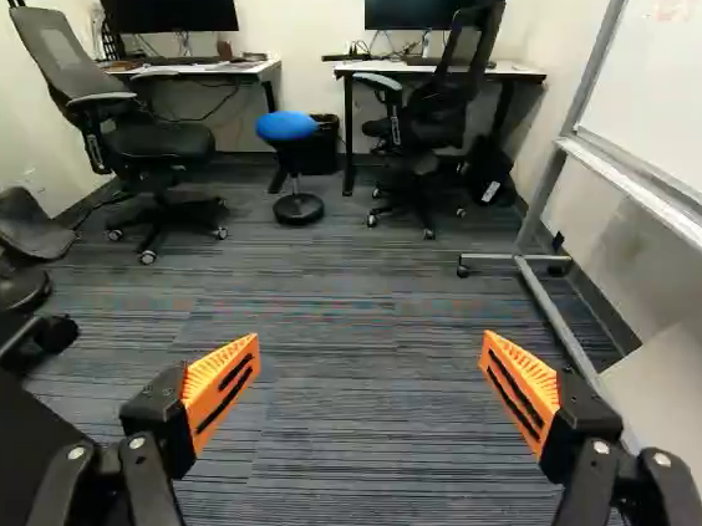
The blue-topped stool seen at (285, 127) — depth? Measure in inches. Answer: 59
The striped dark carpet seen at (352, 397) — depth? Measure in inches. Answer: 39
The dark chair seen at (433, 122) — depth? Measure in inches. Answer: 59
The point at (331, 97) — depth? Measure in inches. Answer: 91
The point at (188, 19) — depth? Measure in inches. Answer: 73
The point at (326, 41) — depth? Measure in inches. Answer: 82
